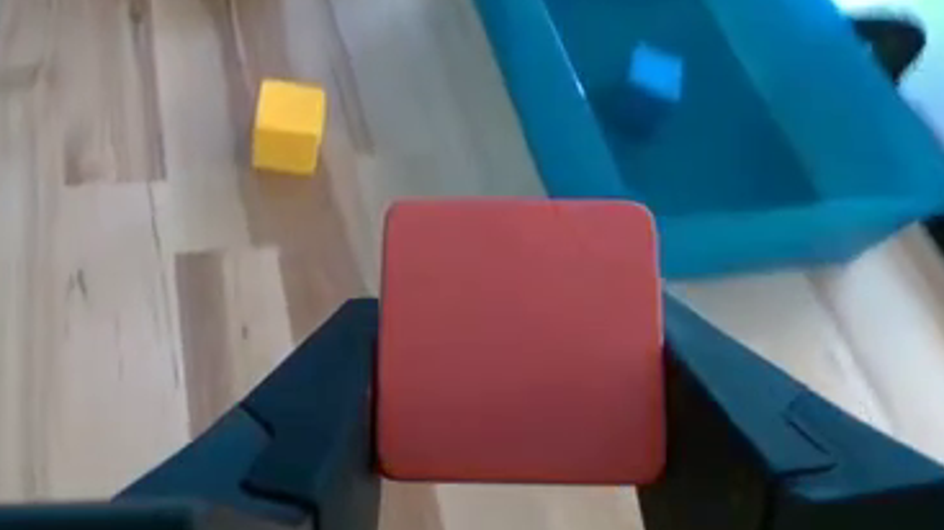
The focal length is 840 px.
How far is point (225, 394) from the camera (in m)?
0.32
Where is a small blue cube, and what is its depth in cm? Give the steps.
Location: (641, 99)
Edges: (622, 133), (668, 52)
Apparent span = √((668 − 622)² + (133 − 52)²) = 93 px
Real span ≈ 5.0 cm
Depth = focal length × real span ÷ apparent span = 840 × 5.0 ÷ 93 = 45.2 cm
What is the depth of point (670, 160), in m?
0.46
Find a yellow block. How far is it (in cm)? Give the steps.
Location: (286, 135)
Edges: (282, 170), (295, 83)
Apparent span = √((295 − 282)² + (170 − 83)²) = 88 px
Real span ≈ 4.0 cm
Depth = focal length × real span ÷ apparent span = 840 × 4.0 ÷ 88 = 38.2 cm
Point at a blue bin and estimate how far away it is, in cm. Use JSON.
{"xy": [790, 163], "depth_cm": 47.5}
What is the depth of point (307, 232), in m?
0.38
